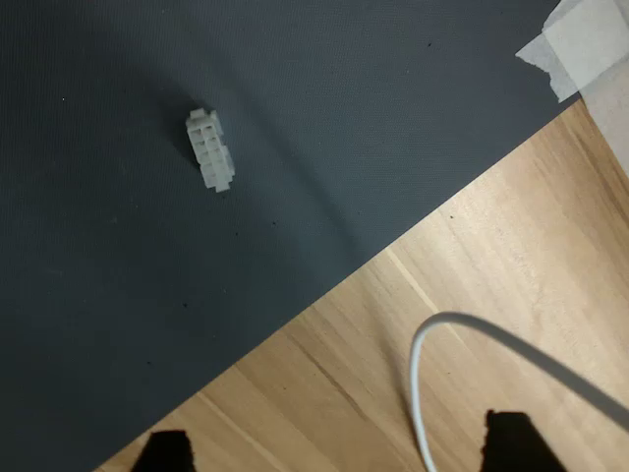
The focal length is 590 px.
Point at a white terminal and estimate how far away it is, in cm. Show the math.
Location: (211, 148)
Edges: (197, 109), (224, 191)
Apparent span = √((224 - 197)² + (191 - 109)²) = 86 px
True span ≈ 3.1 cm
Distance from the camera = focal length · true span / apparent span = 590 · 3.1 / 86 = 21.3 cm
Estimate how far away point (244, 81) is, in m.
0.233
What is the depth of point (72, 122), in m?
0.228
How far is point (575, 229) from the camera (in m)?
0.280
